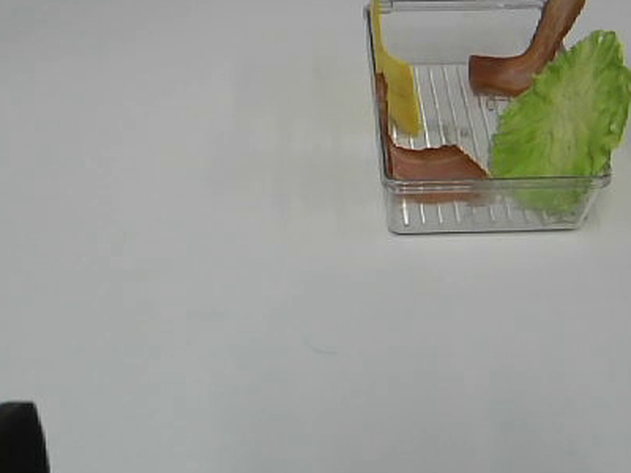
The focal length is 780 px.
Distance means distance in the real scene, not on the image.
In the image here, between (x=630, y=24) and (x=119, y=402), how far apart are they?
1.604 feet

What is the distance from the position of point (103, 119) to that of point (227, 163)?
0.098m

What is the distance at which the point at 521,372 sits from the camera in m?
0.408

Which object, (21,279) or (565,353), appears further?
(21,279)

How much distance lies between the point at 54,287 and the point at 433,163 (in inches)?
9.62

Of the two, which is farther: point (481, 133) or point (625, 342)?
point (481, 133)

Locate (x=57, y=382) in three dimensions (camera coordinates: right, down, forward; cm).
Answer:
(-13.2, 7.5, 41.0)

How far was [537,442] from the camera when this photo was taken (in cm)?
38.1

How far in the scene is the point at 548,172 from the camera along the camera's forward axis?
1.592 ft

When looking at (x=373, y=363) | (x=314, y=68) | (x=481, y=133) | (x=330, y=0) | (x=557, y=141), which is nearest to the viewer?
(x=373, y=363)

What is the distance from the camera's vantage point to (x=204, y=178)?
510 millimetres

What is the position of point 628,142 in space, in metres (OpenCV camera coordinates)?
(0.217, -0.065, 0.530)

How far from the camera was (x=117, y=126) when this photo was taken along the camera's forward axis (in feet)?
1.784

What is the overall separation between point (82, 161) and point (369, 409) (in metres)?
0.258

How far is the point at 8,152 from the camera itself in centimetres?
52.6

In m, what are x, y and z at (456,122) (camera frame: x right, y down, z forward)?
(0.100, -0.081, 0.547)

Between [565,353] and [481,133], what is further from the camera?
[481,133]

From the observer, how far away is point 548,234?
47.4 centimetres

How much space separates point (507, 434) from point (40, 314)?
0.258 m

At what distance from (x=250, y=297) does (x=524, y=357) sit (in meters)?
0.156

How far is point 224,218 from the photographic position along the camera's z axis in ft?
1.595

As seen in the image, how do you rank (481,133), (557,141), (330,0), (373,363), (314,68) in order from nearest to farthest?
(373,363)
(557,141)
(481,133)
(314,68)
(330,0)

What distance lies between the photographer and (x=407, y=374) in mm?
409
